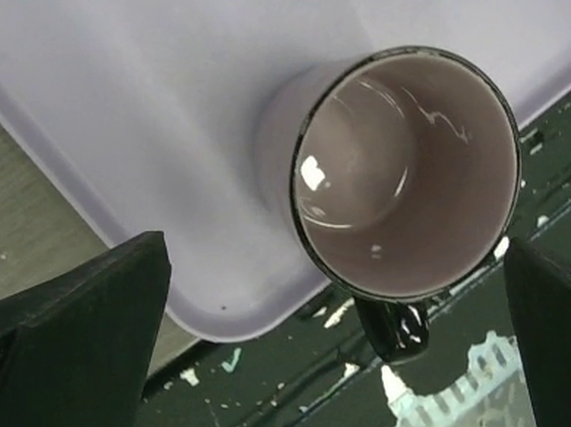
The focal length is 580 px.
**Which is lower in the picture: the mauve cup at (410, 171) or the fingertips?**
the fingertips

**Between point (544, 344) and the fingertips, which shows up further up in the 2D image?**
the fingertips

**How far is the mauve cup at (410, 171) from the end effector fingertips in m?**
approximately 0.136 m

